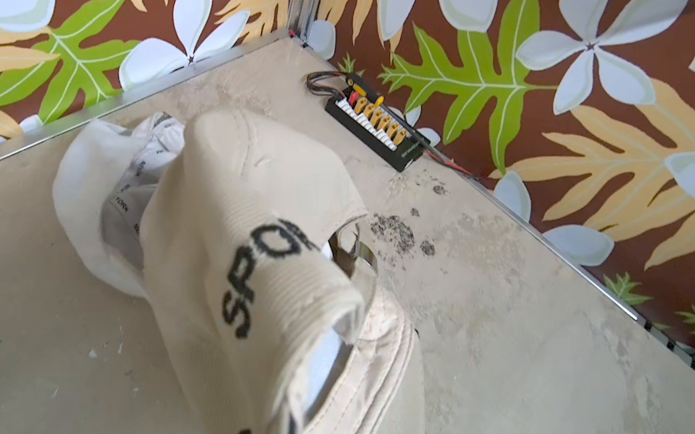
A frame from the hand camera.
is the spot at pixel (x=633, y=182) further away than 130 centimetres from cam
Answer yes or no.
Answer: no
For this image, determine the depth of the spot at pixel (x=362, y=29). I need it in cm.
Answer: 65.6 centimetres
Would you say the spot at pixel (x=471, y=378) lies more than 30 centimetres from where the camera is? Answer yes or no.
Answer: yes
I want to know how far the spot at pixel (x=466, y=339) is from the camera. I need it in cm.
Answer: 43.5 centimetres
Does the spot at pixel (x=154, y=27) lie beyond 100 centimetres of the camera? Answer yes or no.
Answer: no
